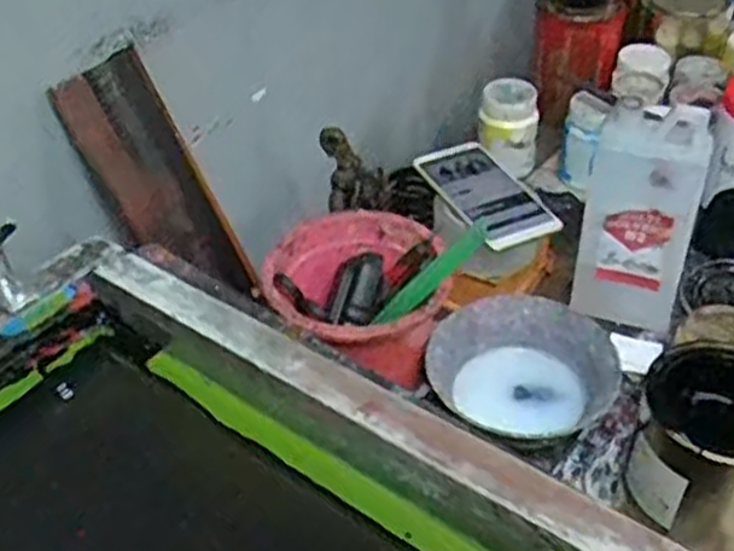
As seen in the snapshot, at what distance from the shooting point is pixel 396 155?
118.4 centimetres

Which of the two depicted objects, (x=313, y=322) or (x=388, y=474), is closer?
(x=388, y=474)

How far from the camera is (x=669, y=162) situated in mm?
742

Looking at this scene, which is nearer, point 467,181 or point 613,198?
point 613,198

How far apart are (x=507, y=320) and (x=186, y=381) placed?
1.055ft

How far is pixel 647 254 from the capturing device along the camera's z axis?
79.7 centimetres

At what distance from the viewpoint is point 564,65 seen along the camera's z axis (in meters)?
1.093

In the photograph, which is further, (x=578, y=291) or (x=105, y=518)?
(x=578, y=291)

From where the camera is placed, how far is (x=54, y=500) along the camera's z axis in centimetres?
53.3

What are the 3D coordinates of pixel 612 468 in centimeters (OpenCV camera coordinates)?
(20.2, 15.8, 73.0)

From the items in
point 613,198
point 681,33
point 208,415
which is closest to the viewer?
point 208,415

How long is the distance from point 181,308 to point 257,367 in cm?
7.5

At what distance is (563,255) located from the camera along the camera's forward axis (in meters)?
0.962

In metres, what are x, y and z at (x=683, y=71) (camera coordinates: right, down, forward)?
(0.379, -0.244, 1.059)

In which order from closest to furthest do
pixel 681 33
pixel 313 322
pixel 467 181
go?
pixel 313 322, pixel 467 181, pixel 681 33

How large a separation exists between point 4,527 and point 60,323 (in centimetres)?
14.7

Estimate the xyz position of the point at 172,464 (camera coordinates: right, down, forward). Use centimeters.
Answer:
(-11.7, 11.3, 54.6)

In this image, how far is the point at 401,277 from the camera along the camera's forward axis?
0.744 metres

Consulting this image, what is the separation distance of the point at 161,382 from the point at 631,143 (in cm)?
42.7

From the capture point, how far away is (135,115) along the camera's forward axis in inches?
29.53

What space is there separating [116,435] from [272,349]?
0.112m

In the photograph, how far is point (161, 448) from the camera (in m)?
0.555

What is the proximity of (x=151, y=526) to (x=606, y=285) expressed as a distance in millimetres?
493
